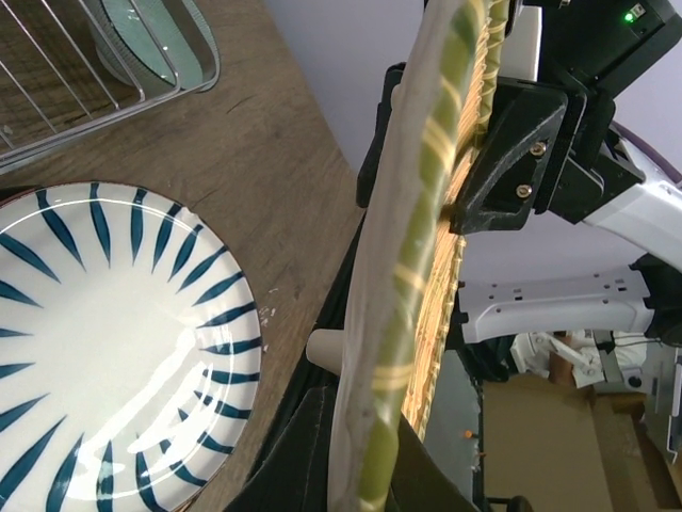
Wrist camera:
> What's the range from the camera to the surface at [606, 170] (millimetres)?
294 mm
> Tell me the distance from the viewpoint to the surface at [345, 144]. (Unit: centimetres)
75.5 cm
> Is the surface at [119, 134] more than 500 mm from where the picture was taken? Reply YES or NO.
NO
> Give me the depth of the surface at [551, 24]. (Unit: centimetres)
23.7 cm
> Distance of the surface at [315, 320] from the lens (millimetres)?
507 mm
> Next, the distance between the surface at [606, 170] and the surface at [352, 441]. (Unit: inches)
12.2 in
